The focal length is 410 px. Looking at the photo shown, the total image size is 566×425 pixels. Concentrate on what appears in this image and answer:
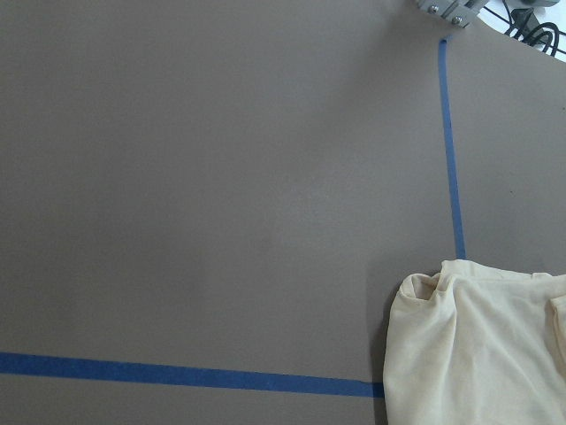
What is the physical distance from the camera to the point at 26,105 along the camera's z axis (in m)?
0.25

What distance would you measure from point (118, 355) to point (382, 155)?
0.25 meters

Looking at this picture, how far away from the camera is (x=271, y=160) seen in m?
0.31

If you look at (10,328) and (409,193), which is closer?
(10,328)

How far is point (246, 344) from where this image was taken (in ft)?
0.84

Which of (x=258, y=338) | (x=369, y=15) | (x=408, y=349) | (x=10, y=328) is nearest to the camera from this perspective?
(x=10, y=328)

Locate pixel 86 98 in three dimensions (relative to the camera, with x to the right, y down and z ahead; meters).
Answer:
(-0.128, -0.076, 0.267)

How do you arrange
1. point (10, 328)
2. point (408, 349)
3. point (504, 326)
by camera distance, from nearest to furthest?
point (10, 328)
point (408, 349)
point (504, 326)

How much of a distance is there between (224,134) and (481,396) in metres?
0.26

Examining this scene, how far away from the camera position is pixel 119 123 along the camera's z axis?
0.27 m

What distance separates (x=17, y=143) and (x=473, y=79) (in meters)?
0.42

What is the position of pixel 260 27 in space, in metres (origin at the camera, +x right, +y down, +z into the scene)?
(-0.019, -0.157, 0.345)

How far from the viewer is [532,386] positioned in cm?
31.8

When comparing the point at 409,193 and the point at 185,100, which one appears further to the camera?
the point at 409,193

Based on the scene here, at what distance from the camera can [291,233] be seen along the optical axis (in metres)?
0.29

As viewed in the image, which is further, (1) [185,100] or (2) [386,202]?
(2) [386,202]

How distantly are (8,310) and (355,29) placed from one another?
0.36 metres

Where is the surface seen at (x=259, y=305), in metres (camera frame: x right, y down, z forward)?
(-0.015, 0.058, 0.266)

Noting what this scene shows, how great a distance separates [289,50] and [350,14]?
9.1 centimetres

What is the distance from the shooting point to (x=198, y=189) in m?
0.28

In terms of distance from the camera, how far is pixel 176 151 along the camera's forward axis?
27.9cm

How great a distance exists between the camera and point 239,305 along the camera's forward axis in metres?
0.26

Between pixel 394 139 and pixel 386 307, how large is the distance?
0.15 metres
